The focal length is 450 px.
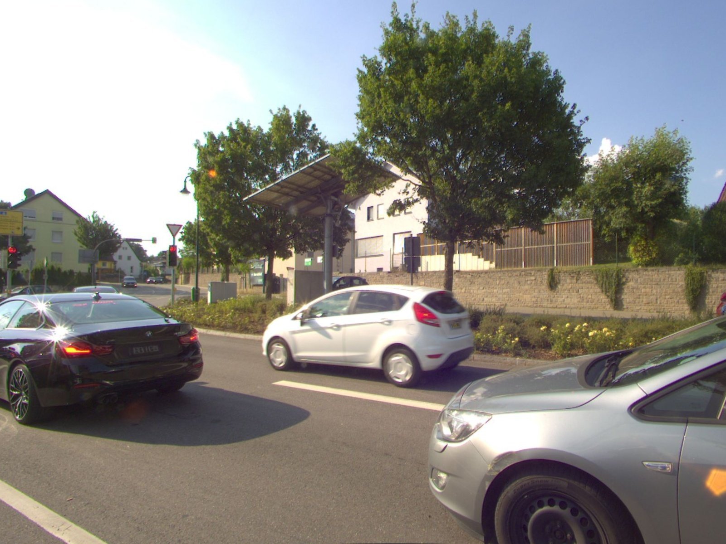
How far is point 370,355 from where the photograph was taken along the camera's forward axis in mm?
6776

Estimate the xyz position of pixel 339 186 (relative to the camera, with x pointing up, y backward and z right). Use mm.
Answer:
(2815, -15420, -783)

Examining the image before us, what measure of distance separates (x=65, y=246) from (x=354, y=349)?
69.1 meters

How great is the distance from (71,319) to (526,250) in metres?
25.0

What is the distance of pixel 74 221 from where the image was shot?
210 ft

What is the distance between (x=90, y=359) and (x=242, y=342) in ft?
22.6

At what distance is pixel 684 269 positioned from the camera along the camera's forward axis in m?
18.1

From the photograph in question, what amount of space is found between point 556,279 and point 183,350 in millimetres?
20996

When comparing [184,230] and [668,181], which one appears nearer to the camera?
[668,181]

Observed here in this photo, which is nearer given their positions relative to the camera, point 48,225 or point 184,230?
point 184,230

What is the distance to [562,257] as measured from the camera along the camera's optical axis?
972 inches

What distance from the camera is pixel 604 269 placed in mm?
20884

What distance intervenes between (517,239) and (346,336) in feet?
74.0

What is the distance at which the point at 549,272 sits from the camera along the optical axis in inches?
904

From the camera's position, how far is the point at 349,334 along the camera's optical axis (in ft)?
23.0

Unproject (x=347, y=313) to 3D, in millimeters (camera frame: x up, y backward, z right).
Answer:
(-735, -8260, -277)

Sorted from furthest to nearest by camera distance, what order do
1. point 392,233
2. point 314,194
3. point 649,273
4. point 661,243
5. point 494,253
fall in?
1. point 392,233
2. point 494,253
3. point 661,243
4. point 649,273
5. point 314,194

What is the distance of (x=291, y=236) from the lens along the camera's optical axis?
19692mm

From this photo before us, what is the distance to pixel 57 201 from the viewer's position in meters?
63.0

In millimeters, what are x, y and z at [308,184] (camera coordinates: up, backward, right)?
(2747, -14705, -1754)

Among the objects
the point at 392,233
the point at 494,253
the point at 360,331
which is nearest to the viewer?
the point at 360,331

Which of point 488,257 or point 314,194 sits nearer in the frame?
point 314,194

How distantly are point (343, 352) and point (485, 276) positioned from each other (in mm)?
20751
